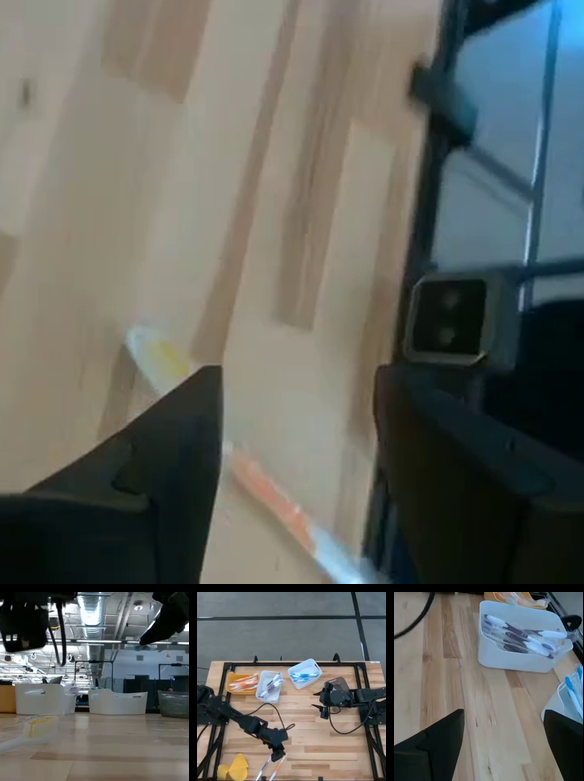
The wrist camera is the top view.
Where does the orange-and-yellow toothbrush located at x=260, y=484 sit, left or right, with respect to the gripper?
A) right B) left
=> B
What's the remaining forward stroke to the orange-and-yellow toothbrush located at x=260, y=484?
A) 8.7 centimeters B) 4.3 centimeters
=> A
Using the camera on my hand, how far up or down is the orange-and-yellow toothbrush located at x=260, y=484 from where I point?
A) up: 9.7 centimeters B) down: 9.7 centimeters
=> B
